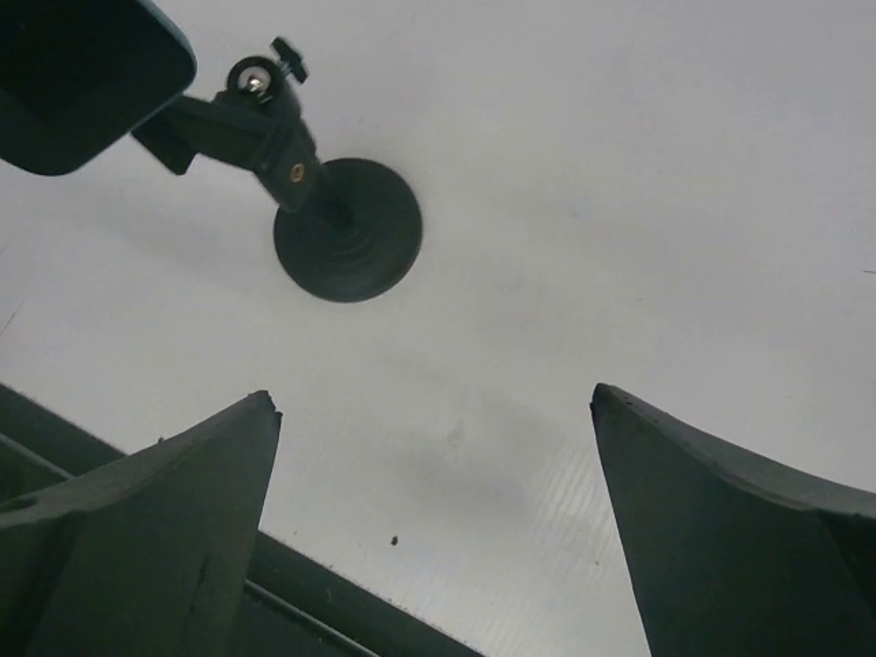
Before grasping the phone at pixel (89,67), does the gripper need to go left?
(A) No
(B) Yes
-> B
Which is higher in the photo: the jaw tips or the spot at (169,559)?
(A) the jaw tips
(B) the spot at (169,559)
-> A
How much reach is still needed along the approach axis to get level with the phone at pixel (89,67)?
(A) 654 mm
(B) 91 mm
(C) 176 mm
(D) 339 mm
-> B
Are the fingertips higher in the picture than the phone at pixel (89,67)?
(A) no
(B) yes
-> A
